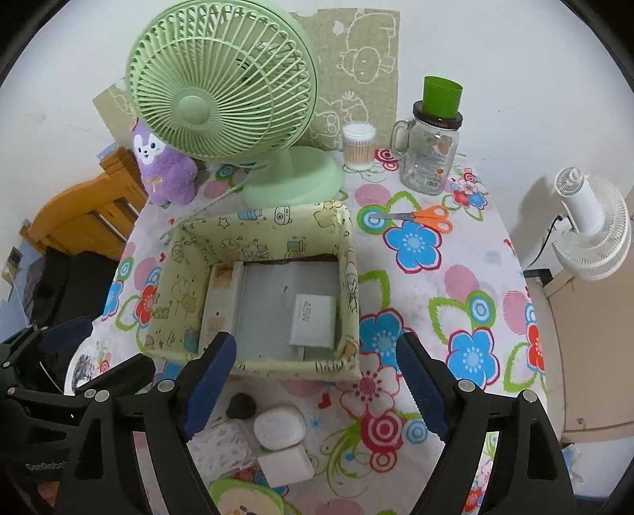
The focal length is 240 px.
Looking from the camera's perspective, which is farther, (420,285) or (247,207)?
(247,207)

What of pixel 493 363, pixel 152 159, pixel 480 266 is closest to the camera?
pixel 493 363

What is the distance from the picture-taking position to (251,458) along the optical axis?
194 mm

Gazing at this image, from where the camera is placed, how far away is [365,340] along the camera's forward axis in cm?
26.1

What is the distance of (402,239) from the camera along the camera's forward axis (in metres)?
0.318

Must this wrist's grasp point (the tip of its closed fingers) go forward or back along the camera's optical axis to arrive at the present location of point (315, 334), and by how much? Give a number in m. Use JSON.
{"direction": "forward", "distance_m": 0.109}

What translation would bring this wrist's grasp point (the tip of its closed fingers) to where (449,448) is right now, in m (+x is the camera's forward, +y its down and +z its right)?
(-0.084, 0.012, 0.036)

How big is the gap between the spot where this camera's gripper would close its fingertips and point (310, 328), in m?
0.114

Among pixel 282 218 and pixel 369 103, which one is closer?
pixel 282 218

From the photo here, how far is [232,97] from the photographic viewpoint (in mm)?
158

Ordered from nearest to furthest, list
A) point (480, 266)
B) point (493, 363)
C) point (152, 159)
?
point (493, 363), point (480, 266), point (152, 159)

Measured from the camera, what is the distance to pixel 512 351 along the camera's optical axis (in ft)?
0.723

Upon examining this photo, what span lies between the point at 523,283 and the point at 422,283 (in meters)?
0.172

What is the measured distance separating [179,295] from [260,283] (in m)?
0.104

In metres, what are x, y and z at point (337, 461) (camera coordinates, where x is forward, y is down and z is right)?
(0.199, 0.200, 0.023)

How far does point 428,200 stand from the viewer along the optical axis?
0.348 m

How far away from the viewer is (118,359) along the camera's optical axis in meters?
0.277

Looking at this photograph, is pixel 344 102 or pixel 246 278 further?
pixel 344 102

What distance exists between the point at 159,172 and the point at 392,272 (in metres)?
0.421

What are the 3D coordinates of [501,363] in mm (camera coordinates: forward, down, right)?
(217, 113, 228)

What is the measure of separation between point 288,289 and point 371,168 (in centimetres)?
26.5

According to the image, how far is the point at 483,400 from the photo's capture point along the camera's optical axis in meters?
0.059

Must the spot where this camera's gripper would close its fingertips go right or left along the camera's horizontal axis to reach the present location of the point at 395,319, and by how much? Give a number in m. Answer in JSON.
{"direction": "right", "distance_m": 0.091}

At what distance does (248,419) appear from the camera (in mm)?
230

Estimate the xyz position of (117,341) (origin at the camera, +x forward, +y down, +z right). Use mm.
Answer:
(293, 116, -326)

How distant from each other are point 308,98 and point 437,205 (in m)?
0.259

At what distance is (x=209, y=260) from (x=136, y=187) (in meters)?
0.354
